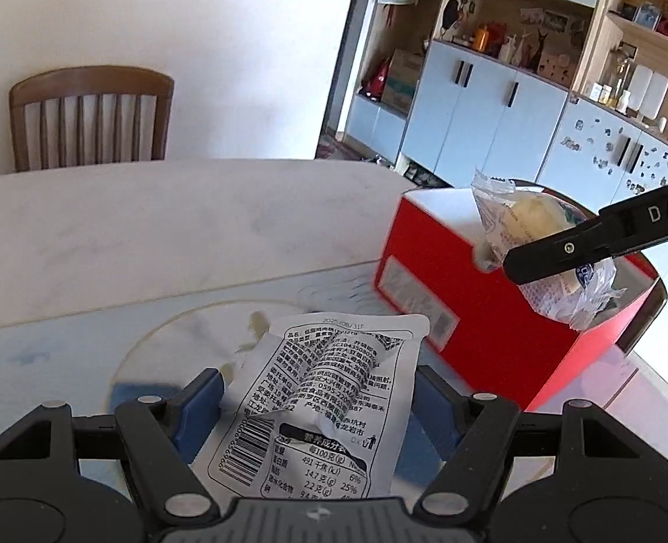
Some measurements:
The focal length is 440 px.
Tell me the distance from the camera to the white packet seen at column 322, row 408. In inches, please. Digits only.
5.1

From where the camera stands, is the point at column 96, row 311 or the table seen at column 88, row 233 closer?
point at column 96, row 311

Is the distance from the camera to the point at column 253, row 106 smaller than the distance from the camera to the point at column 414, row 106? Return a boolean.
true

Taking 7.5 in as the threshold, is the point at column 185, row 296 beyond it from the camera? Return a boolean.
true

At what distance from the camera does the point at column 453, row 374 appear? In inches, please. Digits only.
14.6

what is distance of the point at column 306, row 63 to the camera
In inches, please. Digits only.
50.4

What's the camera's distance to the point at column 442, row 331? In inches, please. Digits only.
15.0

